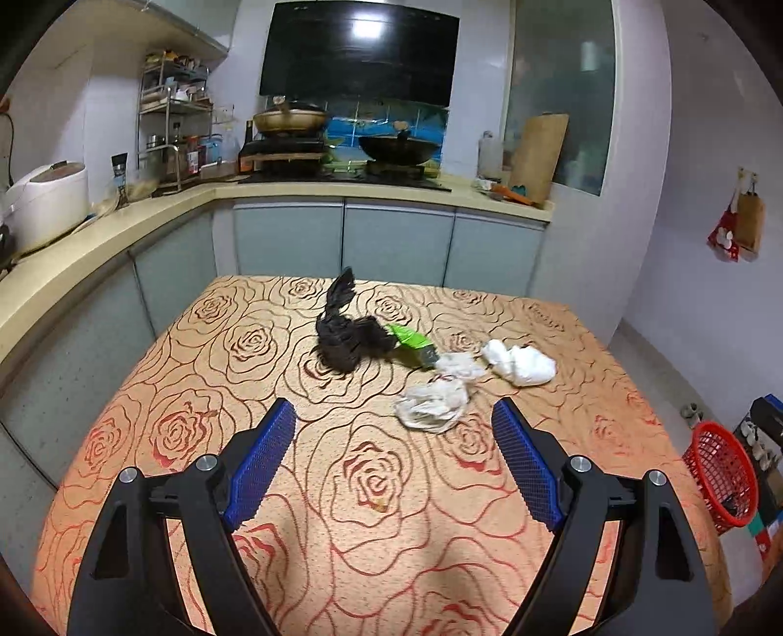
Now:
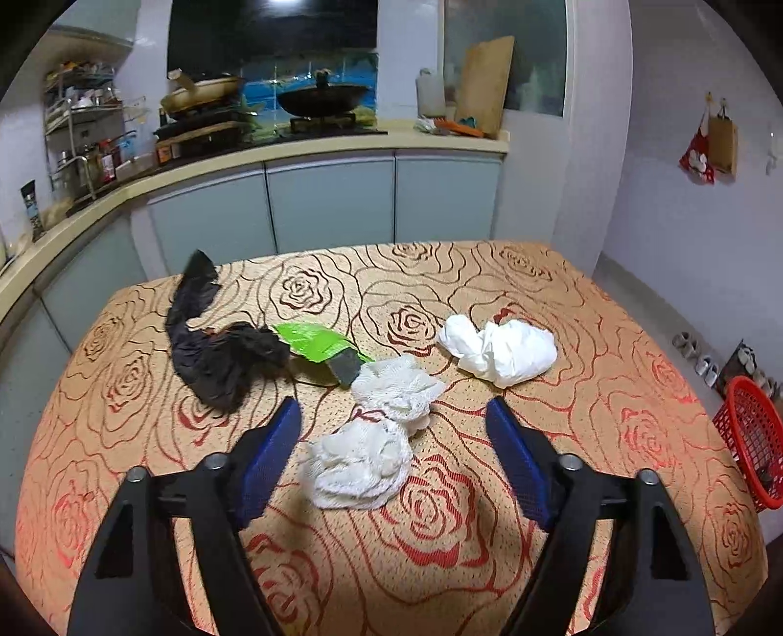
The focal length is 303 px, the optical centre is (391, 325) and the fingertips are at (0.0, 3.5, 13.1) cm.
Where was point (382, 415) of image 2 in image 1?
[454, 377]
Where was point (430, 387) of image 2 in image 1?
[481, 370]
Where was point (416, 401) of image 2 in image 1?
[474, 372]
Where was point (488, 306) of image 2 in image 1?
[515, 340]
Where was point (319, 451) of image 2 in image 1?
[414, 394]
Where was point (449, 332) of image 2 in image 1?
[490, 348]
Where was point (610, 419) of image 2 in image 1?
[586, 419]
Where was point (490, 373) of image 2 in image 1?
[512, 374]
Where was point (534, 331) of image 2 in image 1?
[542, 356]
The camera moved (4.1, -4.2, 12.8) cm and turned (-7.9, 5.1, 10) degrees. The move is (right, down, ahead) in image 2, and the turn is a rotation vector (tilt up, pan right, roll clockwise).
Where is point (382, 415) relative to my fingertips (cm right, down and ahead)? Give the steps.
Match in image 1: (454, 377)
Lens distortion: small
Corrected for the turn = (454, 377) rotated by (7.9, -5.1, -10) degrees = (430, 325)
Parallax in y = 325 - 415 = -90 px
Pixels from centre = 325 - 325 = 0 px
Depth = (focal length * move down - pixels from centre * move ahead) / parallax = (303 * (-4.2) - 0 * 12.8) / (-90) = (-1272.6 - 0) / (-90) = -1272.6 / (-90) = 14.1 cm
Right of the camera = (x - centre x) * depth / focal length = (382 - 391) * 14.1 / 303 = -0.4 cm
Down from the camera = (y - centre y) * depth / focal length = (415 - 325) * 14.1 / 303 = 4.2 cm
Offset = (right, down, depth) - fingertips = (-0.4, 4.2, 14.1) - (0.0, 3.5, 13.1) = (-0.4, 0.7, 1.0) cm
Would closing now pinch that exact spot? maybe
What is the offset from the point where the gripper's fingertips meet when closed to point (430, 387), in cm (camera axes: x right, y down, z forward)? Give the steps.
Match in image 1: (481, 370)
Lens distortion: small
Corrected for the turn = (481, 370) rotated by (7.9, -5.1, -10) degrees = (454, 314)
Parallax in y = 314 - 387 = -73 px
Pixels from centre = 314 - 325 = -11 px
Depth = (focal length * move down - pixels from centre * move ahead) / parallax = (303 * (-4.2) - (-11) * 12.8) / (-73) = (-1272.6 - (-140.8)) / (-73) = -1131.8 / (-73) = 15.5 cm
Right of the camera ~ 2.1 cm
Down from the camera ~ 3.3 cm
Offset = (right, down, depth) - fingertips = (2.1, 3.3, 15.5) - (0.0, 3.5, 13.1) = (2.1, -0.2, 2.4) cm
Would closing now pinch that exact spot? no
